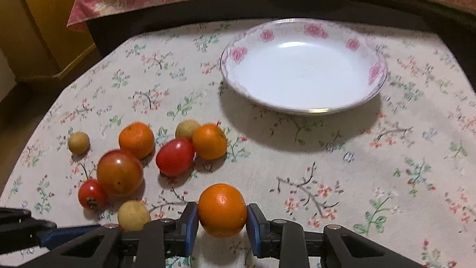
the small round tan fruit at (133,214) camera depth (inches): 7
farther one between the floral cloth at (395,168) and the plate at (295,66): plate
the large tomato at (174,157) depth (from camera) (inches): 8
the large tomato at (174,157) / the small round tan fruit at (133,214) distance (inches): 2
